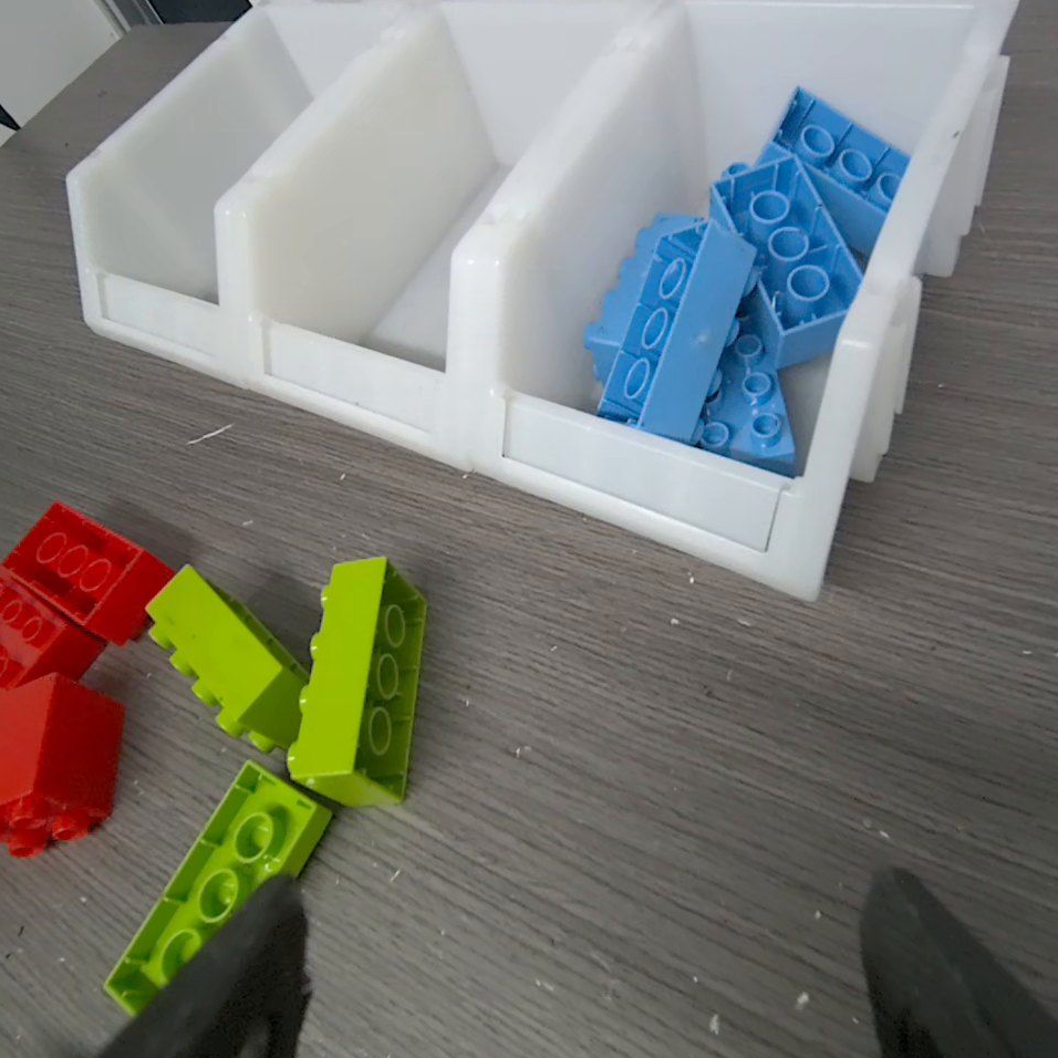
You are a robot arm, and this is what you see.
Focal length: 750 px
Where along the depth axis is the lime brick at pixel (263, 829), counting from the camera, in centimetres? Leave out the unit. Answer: 22.5
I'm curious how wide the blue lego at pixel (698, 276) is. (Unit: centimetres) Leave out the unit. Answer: 3.2
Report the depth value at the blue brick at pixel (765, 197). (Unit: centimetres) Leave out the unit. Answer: 25.3
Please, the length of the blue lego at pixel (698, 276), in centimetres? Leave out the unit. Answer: 6.4
